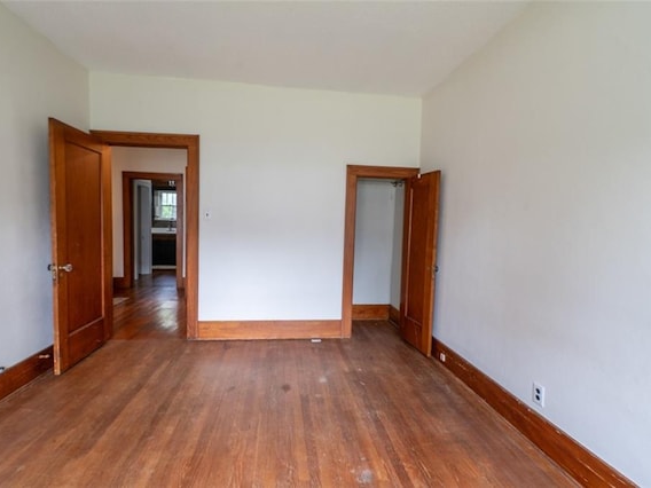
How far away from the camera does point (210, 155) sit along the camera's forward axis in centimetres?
367

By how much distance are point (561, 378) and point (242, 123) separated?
349 centimetres

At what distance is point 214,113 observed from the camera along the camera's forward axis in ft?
12.0

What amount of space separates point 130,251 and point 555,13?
6576 millimetres

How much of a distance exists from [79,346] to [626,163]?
4.17m

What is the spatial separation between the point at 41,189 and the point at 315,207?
2.48 m

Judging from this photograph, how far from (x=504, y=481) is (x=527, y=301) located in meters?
1.06

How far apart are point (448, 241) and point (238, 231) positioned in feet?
7.13

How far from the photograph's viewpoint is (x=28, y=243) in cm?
274

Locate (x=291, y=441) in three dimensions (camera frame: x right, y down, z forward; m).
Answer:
(-0.21, 1.20, 2.10)

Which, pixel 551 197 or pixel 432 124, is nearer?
pixel 551 197

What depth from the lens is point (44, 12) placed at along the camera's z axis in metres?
2.45

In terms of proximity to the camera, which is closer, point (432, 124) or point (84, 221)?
point (84, 221)

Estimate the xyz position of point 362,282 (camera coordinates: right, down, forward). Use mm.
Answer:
(520, 538, 4861)

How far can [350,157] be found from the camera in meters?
3.91

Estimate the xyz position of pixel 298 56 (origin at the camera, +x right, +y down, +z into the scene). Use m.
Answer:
(-0.24, -1.64, 3.02)

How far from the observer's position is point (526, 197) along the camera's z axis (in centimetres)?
233

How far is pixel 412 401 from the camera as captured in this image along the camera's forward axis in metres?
2.63

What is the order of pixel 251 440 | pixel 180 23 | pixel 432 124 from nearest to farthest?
pixel 251 440 < pixel 180 23 < pixel 432 124

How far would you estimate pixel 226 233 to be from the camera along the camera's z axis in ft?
12.3

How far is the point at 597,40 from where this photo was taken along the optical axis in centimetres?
183

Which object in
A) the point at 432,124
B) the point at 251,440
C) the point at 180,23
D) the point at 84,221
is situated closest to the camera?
the point at 251,440

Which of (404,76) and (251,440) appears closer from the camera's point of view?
(251,440)
